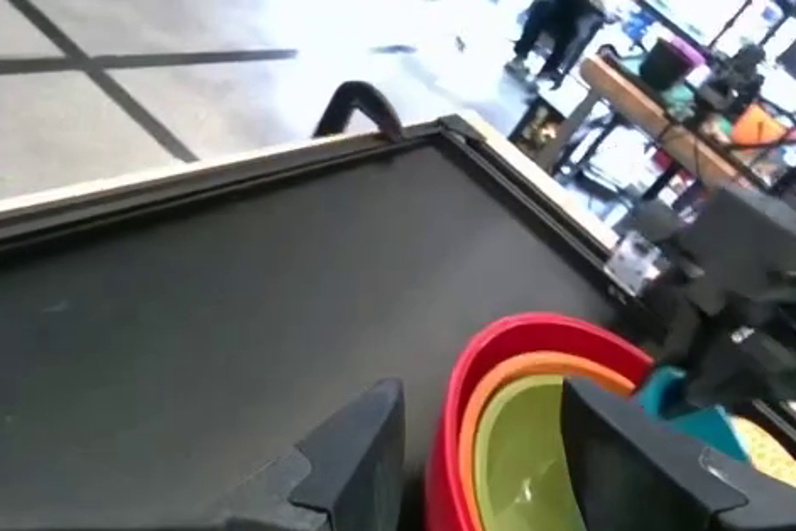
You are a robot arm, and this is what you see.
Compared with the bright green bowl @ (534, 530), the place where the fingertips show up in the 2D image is higher.
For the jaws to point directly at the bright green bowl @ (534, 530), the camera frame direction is down.
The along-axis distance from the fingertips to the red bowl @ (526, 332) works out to 0.23 meters.
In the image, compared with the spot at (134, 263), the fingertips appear lower.
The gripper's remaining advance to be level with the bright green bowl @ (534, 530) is 0.18 meters.
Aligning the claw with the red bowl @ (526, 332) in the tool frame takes 0.05 meters right and 0.08 meters down.
